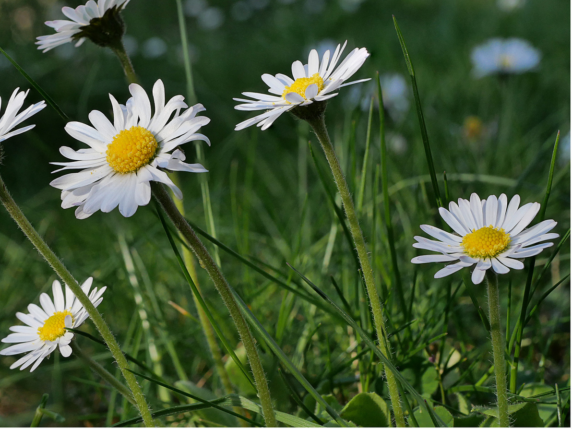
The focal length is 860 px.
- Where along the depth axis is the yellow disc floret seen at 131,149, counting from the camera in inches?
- 4.9 inches
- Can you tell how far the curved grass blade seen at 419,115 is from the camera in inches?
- 5.3 inches
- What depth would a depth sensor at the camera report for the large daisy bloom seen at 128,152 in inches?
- 4.9 inches
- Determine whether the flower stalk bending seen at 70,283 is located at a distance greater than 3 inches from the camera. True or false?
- true
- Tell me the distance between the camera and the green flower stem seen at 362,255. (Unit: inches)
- 5.0 inches
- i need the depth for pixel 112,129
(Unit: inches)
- 5.2 inches
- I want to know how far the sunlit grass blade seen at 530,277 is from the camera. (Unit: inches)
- 5.2 inches
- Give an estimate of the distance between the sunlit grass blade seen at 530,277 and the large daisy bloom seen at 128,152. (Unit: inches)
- 2.5 inches
